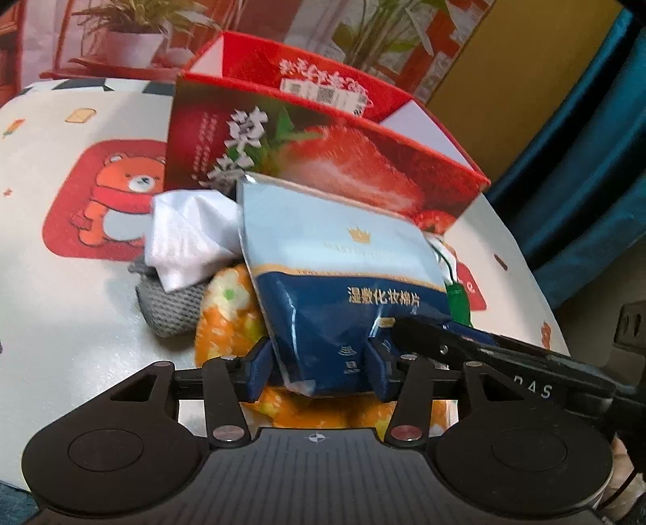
**Question:** What's the straight distance from pixel <315, 77> over to pixel <149, 169>? [mm] Roughly is fine. Tell me briefly.
**Answer:** Roughly 249 millimetres.

**Question:** Straight-line distance, pixel <71, 270> to pixel <75, 316>? [mm] Roughly is fine. Answer in a sentence.
**Answer:** It's about 40 millimetres.

**Question:** the depth at pixel <75, 316>? [mm] Roughly is fine. Answer in a sentence.
**Answer:** The depth is 156 millimetres.

**Question:** Is pixel <372, 114> nearer the camera than pixel <149, 169> is?
**Answer:** No

**Question:** does pixel <321, 159> sit closer to the lens than pixel <315, 77> does
**Answer:** Yes

**Question:** Give me the depth of pixel <71, 270>. [mm] Roughly is fine. Tell me briefly.
**Answer:** About 171 millimetres from the camera.

**Question:** What distance is pixel <390, 154> from the camera at? [mm] Roughly is fine. Answer in a sentence.
**Answer:** The camera is 228 millimetres from pixel <390, 154>.

